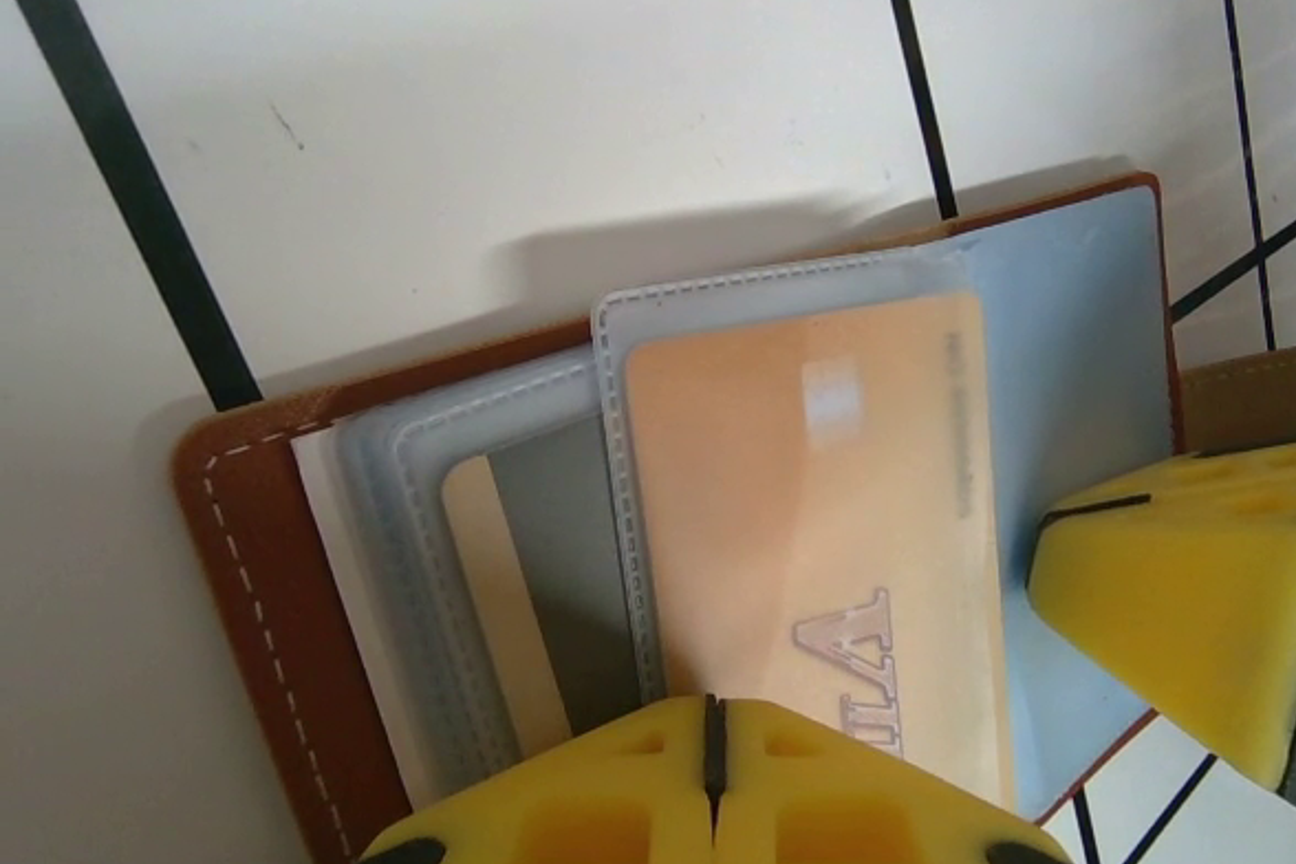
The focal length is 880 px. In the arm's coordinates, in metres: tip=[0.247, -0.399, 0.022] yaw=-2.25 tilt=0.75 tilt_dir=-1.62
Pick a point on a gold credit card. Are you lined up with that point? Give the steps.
Gold credit card: pixel (810, 448)
Where the gripper would land, going straight down: (643, 704)
Error right in the image ~ 0.013 m
Error up in the image ~ 0.031 m
Image right, in the arm's axes = (cos(yaw), sin(yaw)) = (cos(-2.25), sin(-2.25)) = (-0.628, -0.778)
Image up, in the arm's axes = (-sin(yaw), cos(yaw)) = (0.778, -0.628)
Move = error right * image right + error up * image up = 0.013 * (-0.628, -0.778) + 0.031 * (0.778, -0.628) = (0.016, -0.030) m
Goal = tip + move = (0.247, -0.399) + (0.016, -0.030) = (0.263, -0.429) m
Distance to move = sqrt(0.016**2 + (-0.030)**2) = 0.034 m
Lined up (within 0.02 m)? 0.034 >= 0.02, so no
